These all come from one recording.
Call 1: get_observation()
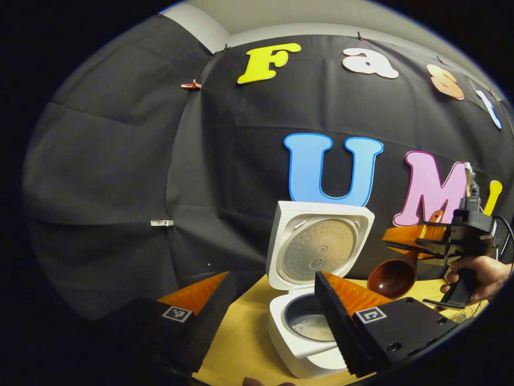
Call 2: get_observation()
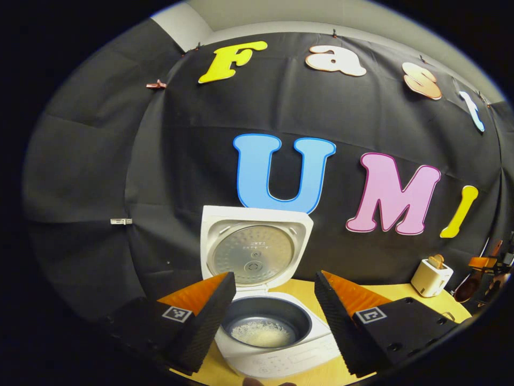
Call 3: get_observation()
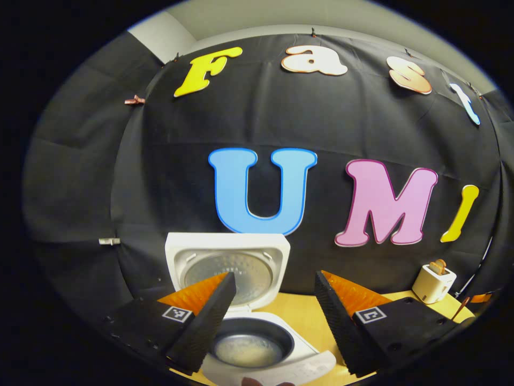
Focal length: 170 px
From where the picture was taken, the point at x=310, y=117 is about 43.6 centimeters away.
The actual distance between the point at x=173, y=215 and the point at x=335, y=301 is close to 67.6 centimeters.
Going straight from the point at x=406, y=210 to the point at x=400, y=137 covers 25.7 centimeters.
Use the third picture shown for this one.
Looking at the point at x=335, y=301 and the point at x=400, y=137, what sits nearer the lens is the point at x=335, y=301.
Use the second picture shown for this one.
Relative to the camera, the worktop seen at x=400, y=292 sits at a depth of 44.8 centimeters.
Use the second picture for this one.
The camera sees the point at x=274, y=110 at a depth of 51.1 centimeters.
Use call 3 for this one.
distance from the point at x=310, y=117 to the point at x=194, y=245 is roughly 46.6 centimeters
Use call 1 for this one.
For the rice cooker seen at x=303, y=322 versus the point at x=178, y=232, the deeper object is the point at x=178, y=232.
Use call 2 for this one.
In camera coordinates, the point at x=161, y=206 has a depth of 69.1 centimeters.
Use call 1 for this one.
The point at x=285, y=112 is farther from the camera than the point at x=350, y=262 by 19.0 centimeters.
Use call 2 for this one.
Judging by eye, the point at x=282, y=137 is 51.7 centimeters from the camera.
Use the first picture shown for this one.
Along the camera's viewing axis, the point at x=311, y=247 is 32.8 centimeters out.
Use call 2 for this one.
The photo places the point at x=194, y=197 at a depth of 67.2 centimeters.
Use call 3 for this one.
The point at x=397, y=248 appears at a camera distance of 41.7 centimeters.
